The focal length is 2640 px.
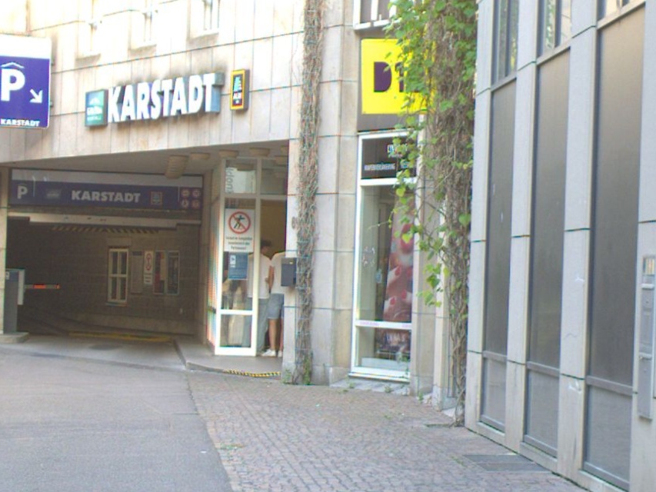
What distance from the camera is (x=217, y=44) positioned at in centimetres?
3871

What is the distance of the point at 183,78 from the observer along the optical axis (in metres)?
39.5

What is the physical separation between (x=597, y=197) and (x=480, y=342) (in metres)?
7.23

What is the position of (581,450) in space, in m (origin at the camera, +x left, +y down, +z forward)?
(-1.79, 1.44, 18.75)

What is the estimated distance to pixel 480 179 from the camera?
25.4 m

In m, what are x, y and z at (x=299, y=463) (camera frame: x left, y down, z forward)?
(0.22, 1.65, 20.17)

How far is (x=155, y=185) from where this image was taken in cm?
4869

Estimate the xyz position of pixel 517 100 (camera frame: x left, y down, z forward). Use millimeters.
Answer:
(-1712, -1303, 23818)

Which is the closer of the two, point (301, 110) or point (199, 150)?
point (301, 110)

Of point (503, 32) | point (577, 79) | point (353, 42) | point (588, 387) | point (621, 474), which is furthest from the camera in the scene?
point (353, 42)

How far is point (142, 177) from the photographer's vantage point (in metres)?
48.7

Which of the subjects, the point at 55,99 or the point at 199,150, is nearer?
the point at 199,150

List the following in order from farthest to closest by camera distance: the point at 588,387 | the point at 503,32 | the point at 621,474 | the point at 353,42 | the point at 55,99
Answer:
1. the point at 55,99
2. the point at 353,42
3. the point at 503,32
4. the point at 588,387
5. the point at 621,474

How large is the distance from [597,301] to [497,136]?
6.80 meters

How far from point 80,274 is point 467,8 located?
34.0m

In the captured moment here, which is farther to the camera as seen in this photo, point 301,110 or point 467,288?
point 301,110

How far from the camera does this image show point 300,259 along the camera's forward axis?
41.2 metres

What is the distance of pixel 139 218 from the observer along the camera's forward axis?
48.9 metres

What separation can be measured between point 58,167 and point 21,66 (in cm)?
507

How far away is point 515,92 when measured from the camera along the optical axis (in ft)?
78.1

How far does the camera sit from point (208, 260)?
2041 inches

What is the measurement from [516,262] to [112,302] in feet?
110

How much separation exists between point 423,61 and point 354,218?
5808 mm
